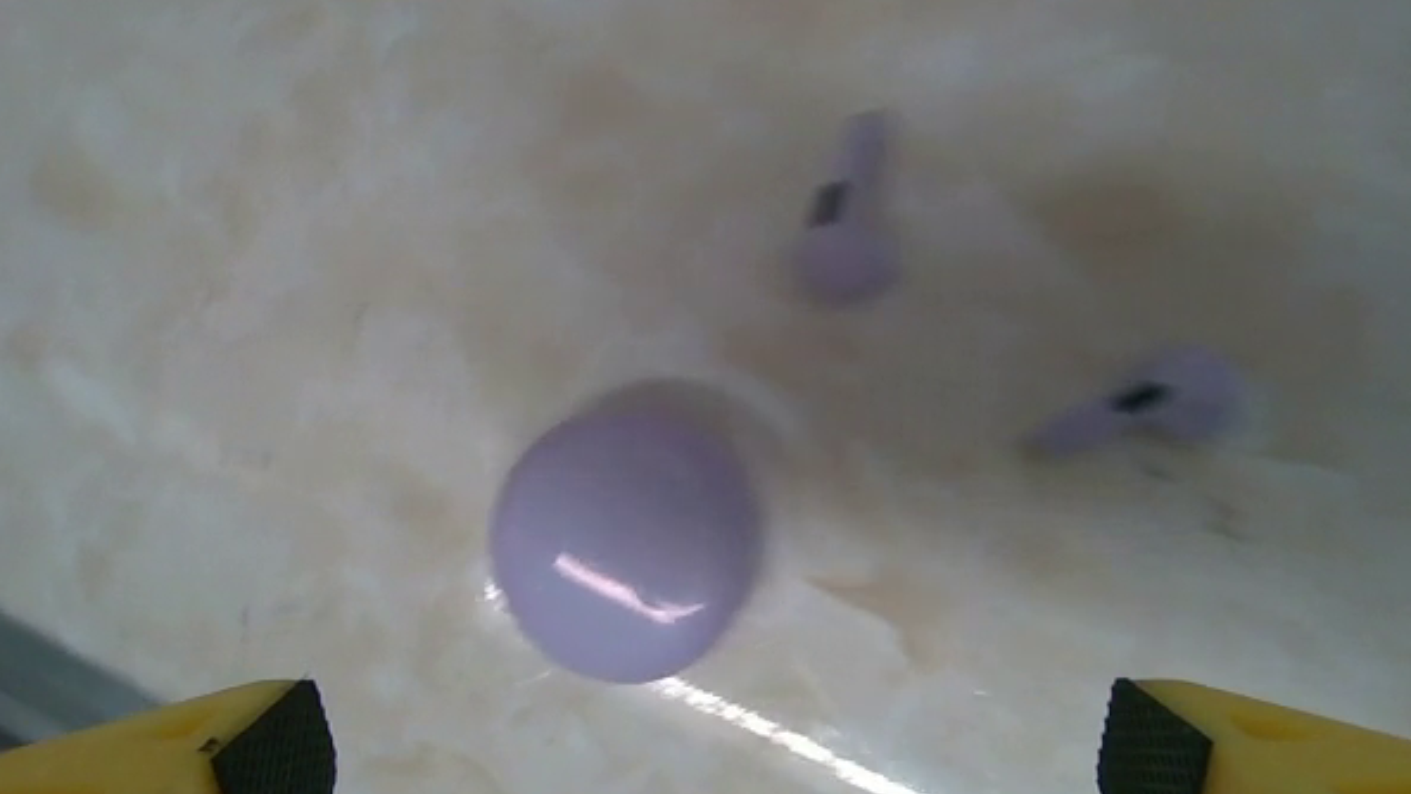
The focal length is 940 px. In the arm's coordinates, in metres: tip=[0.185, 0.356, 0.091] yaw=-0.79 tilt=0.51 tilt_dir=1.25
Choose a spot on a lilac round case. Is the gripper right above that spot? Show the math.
Lilac round case: pixel (625, 524)
Where the gripper would land: (824, 566)
Offset right in the image ≈ -0.035 m
Offset up in the image ≈ 0.009 m
Image right, in the arm's axes = (cos(yaw), sin(yaw)) = (cos(-0.79), sin(-0.79)) = (0.704, -0.710)
Image up, in the arm's axes = (-sin(yaw), cos(yaw)) = (0.710, 0.704)
Move = offset right * image right + offset up * image up = -0.035 * (0.704, -0.710) + 0.009 * (0.710, 0.704) = (-0.018, 0.031) m
Goal = tip + move = (0.185, 0.356) + (-0.018, 0.031) = (0.167, 0.387) m
Distance to move = sqrt((-0.018)^2 + 0.031^2) = 0.036 m
Lined up (within 0.02 m)? 0.036 >= 0.02, so no
